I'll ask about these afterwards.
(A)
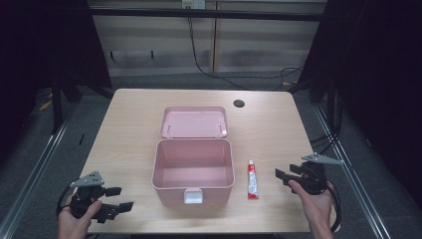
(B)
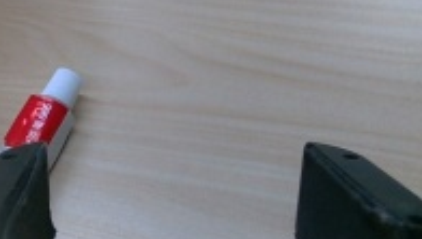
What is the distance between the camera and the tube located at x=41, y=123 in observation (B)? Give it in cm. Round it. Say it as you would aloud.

eighteen centimetres

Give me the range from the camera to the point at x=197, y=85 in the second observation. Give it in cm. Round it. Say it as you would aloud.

twenty-one centimetres

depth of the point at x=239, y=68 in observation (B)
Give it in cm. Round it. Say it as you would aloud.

twenty-two centimetres

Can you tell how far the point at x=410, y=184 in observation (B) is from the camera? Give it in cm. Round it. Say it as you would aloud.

eighteen centimetres

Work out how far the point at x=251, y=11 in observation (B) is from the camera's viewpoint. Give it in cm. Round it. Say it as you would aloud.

twenty-four centimetres

